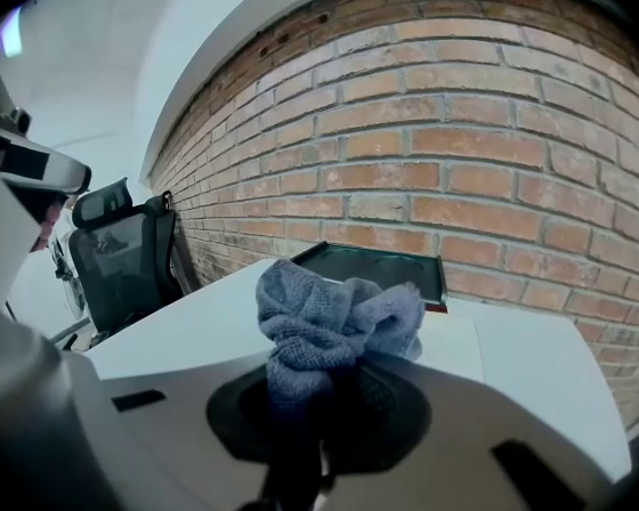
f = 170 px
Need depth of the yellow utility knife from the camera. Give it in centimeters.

This photo doesn't show any yellow utility knife.

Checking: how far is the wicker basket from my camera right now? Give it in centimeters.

No wicker basket in view, so I can't say.

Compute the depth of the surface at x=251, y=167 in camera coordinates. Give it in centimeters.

46.8 centimeters

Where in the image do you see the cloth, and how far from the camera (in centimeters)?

x=332, y=317, 8.1 centimeters

